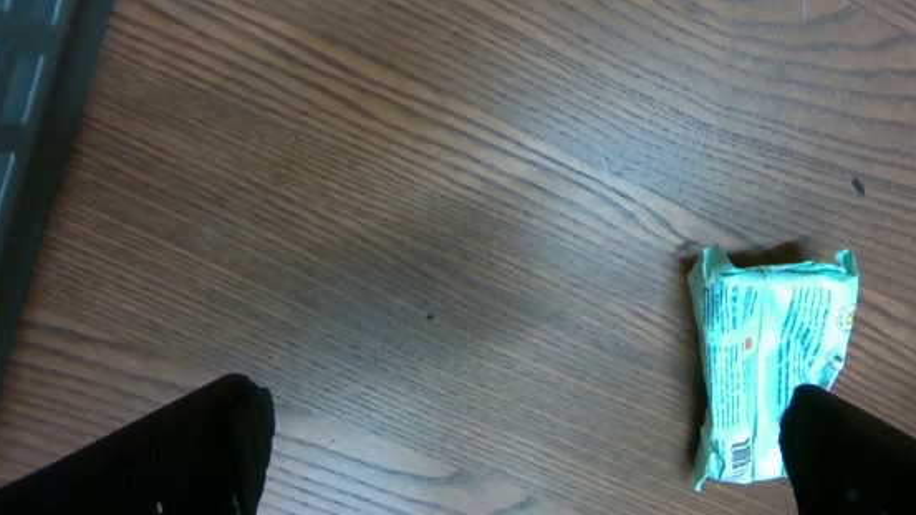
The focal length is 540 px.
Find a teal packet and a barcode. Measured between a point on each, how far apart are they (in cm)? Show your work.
Teal packet: pixel (776, 310), depth ≈ 23.8 cm
Barcode: pixel (742, 447), depth ≈ 25.1 cm
Gap across the image ≈ 6.7 cm
Depth gap = 25.1 − 23.8 = 1.3 cm
Straight-line distance = √(gap across the image² + depth gap²) = √(6.7² + 1.3²) = 6.8 cm
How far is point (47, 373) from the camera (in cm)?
24.3
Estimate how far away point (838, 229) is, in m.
0.268
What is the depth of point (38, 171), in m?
0.227
